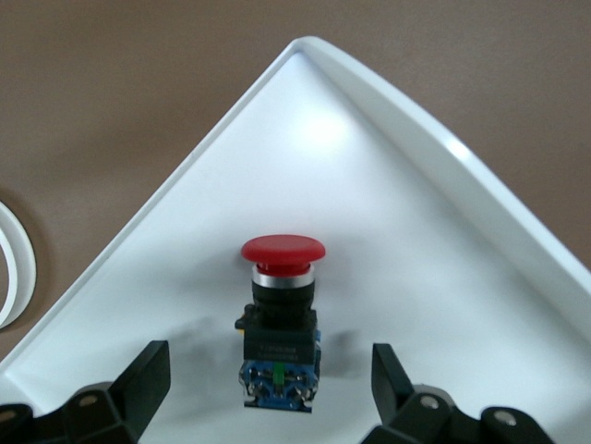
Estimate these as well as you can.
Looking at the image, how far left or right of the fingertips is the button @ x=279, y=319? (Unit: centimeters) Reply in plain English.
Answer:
Relative to the jaws, the side-to-side position of the button @ x=279, y=319 is 0.2 cm right.
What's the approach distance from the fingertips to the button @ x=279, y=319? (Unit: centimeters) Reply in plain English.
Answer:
Along the gripper's pointing direction, the button @ x=279, y=319 lies ahead of the fingertips by 1.3 cm.
